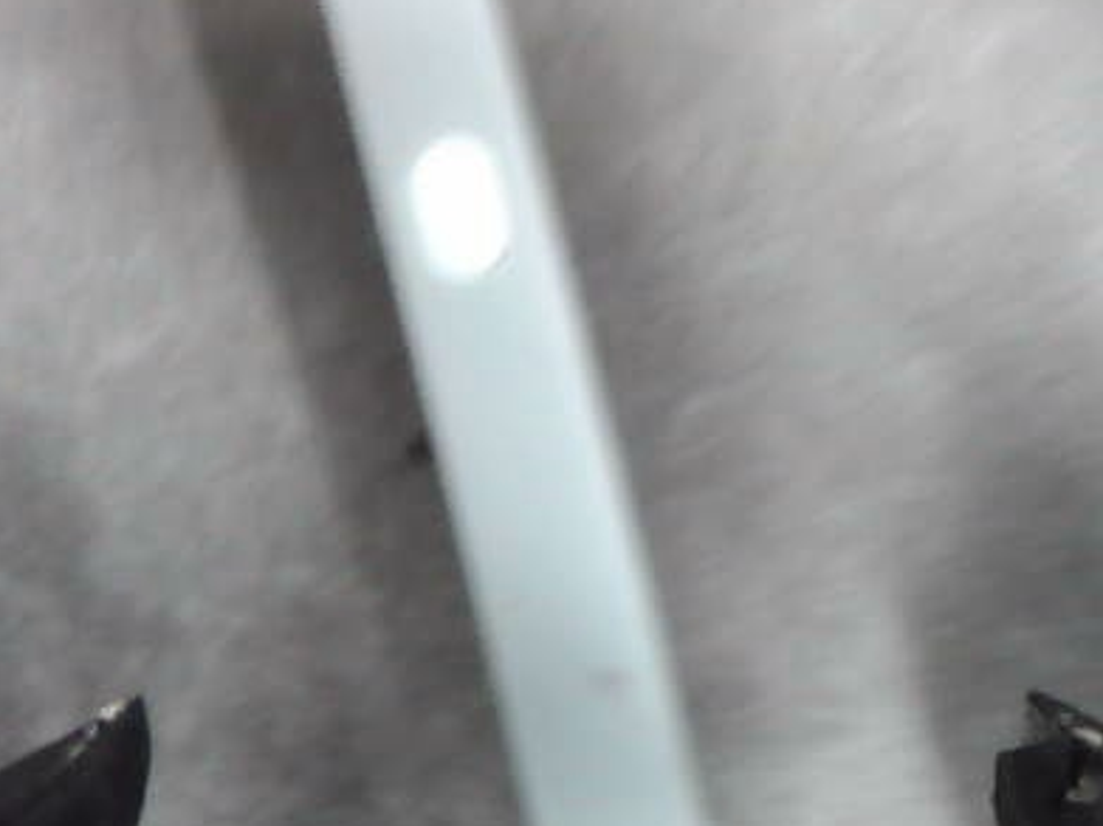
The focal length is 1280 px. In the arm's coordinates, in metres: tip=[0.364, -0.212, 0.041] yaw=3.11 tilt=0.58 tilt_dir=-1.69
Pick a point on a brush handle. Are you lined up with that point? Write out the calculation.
Brush handle: at (523, 539)
Where the gripper would land: (574, 746)
Error right in the image ≈ -0.006 m
Error up in the image ≈ 0.026 m
Image right, in the arm's axes = (cos(yaw), sin(yaw)) = (cos(3.11), sin(3.11)) = (-1.000, 0.032)
Image up, in the arm's axes = (-sin(yaw), cos(yaw)) = (-0.032, -1.000)
Move = error right × image right + error up × image up = -0.006 × (-1.000, 0.032) + 0.026 × (-0.032, -1.000) = (0.005, -0.026) m
New position = tip + move = (0.364, -0.212) + (0.005, -0.026) = (0.369, -0.238) m
Length of the move = √(0.005² + (-0.026)²) = 0.026 m
Lined up (within 0.02 m)? 0.026 ≥ 0.02, so no
